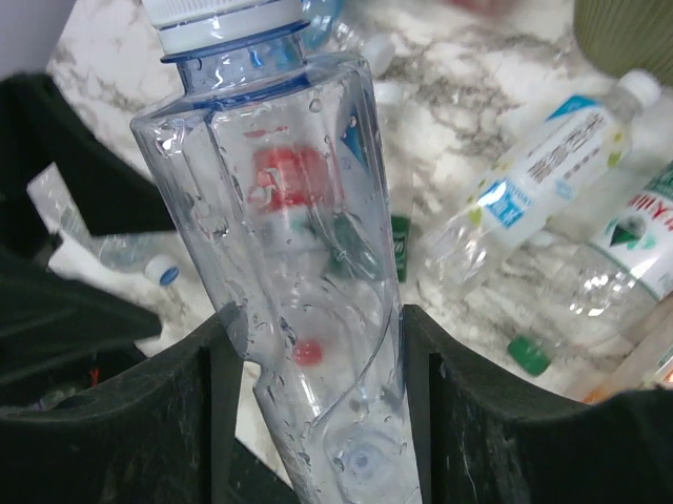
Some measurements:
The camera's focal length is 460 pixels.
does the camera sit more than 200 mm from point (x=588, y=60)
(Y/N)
Y

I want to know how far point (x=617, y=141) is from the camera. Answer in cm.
about 30.9 cm

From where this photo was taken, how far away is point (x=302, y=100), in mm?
about 92 mm

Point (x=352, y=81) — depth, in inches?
about 3.8 in

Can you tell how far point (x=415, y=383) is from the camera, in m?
about 0.119 m

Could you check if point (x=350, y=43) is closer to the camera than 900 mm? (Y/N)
Y

